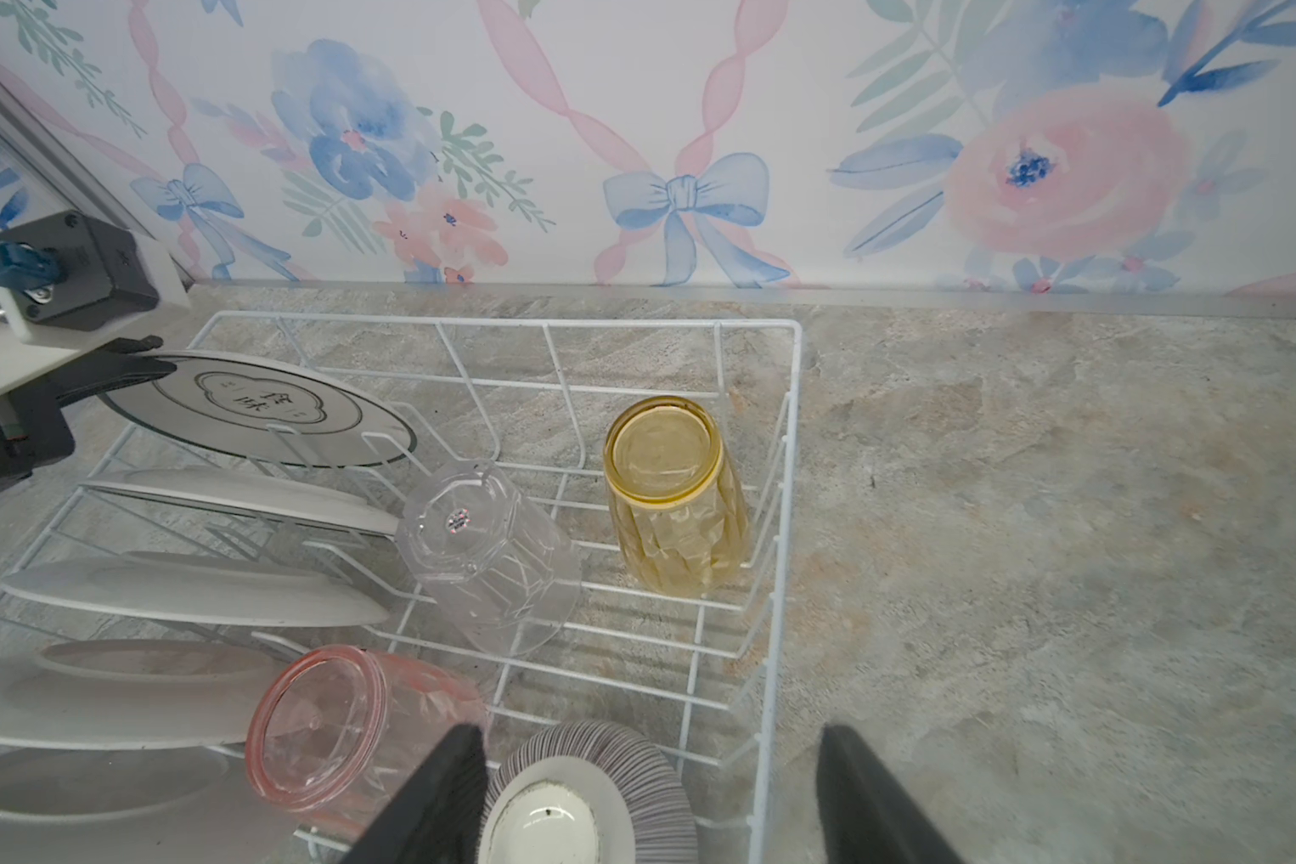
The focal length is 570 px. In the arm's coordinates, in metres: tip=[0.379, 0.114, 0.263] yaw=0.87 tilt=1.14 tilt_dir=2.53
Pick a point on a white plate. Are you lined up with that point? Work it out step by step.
White plate: pixel (107, 693)
Where the gripper would land if it went straight down: (737, 858)
Offset right in the picture: about -0.265 m
Offset up in the picture: about 0.055 m
Picture right, in the arm's axes = (cos(yaw), sin(yaw)) = (cos(0.87), sin(0.87)) = (0.645, 0.764)
Picture up, in the arm's axes = (-sin(yaw), cos(yaw)) = (-0.764, 0.645)
Move = offset right * picture right + offset up * picture up = -0.265 * (0.645, 0.764) + 0.055 * (-0.764, 0.645) = (-0.213, -0.167) m
New position = tip + move = (0.379, 0.114) + (-0.213, -0.167) = (0.166, -0.053) m
Length of the move = sqrt((-0.213)^2 + (-0.167)^2) = 0.271 m
Lined up (within 0.02 m)? 0.271 >= 0.02, so no
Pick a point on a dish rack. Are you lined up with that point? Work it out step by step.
Dish rack: pixel (673, 657)
Where the gripper would land if it went straight down: (737, 858)
Offset right in the picture: about -0.029 m
Offset up in the picture: about 0.095 m
Picture right, in the arm's axes = (cos(yaw), sin(yaw)) = (cos(0.87), sin(0.87)) = (0.645, 0.764)
Picture up, in the arm's axes = (-sin(yaw), cos(yaw)) = (-0.764, 0.645)
Move = offset right * picture right + offset up * picture up = -0.029 * (0.645, 0.764) + 0.095 * (-0.764, 0.645) = (-0.091, 0.039) m
New position = tip + move = (0.379, 0.114) + (-0.091, 0.039) = (0.288, 0.153) m
Length of the move = sqrt((-0.091)^2 + 0.039^2) = 0.099 m
Lined up (within 0.02 m)? 0.099 >= 0.02, so no
